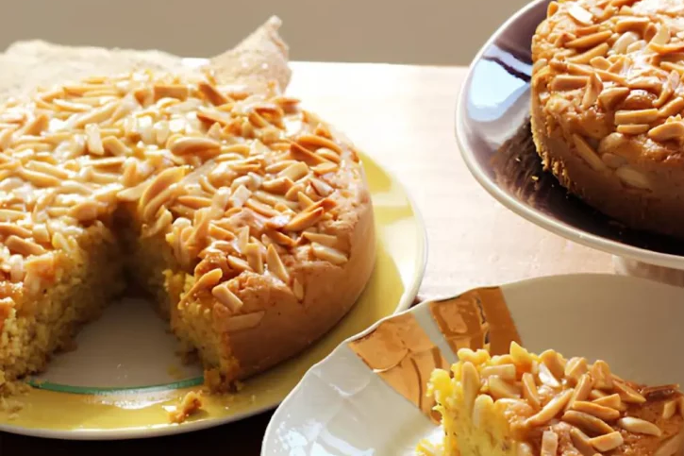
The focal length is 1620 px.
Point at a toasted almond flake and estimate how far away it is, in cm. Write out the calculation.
Location: (587, 423)
Edges: (562, 414), (613, 430)
Size in pixels = √((613 − 562)² + (430 − 414)²) = 53 px
Actual size ≈ 1.8 cm
Depth = focal length × actual size ÷ size in pixels = 1620 × 1.8 ÷ 53 = 55.0 cm
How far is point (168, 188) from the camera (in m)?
0.698
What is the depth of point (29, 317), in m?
0.658
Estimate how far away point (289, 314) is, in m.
0.647
